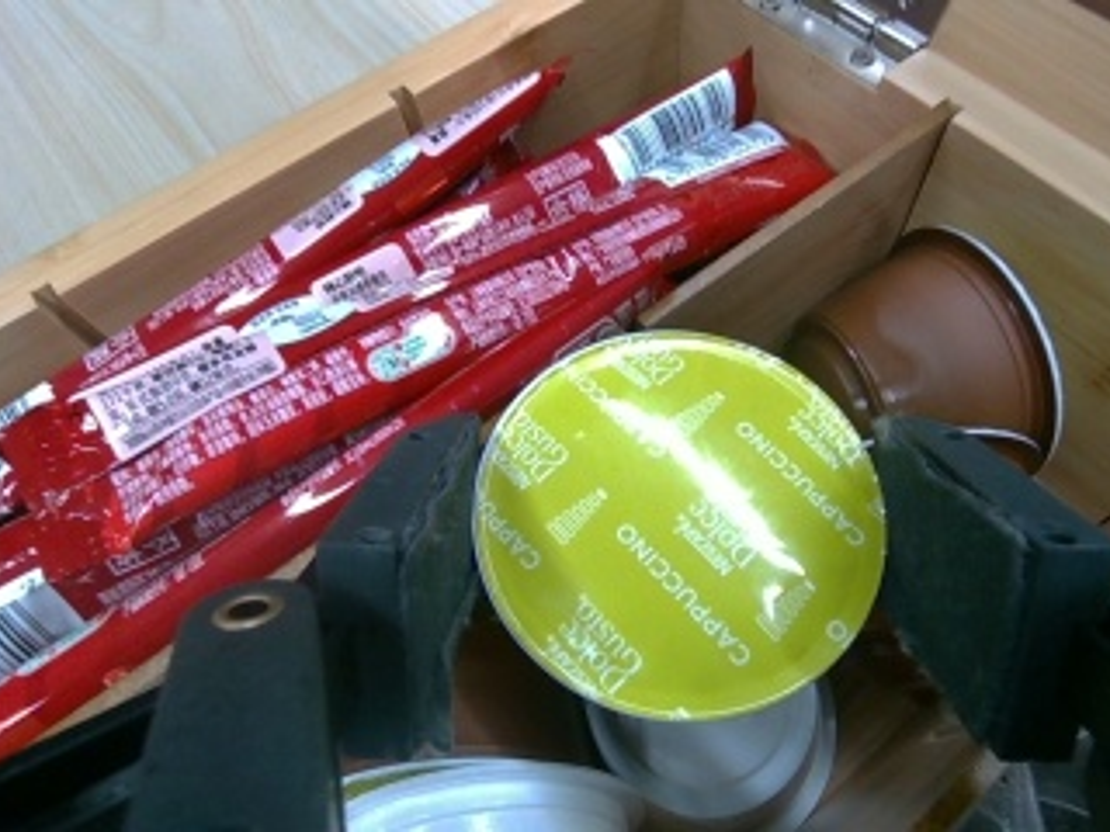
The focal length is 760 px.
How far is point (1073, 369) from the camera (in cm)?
13.3
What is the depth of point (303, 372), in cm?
10.8
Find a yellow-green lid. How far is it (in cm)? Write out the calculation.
Location: (678, 521)
Opposite edges: (476, 523), (882, 523)
Size in the image = 882 - 476 = 406 px
Real size ~ 4.5 cm
Depth = focal length * real size / size in the image = 760 * 4.5 / 406 = 8.4 cm
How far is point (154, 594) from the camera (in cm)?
9.8
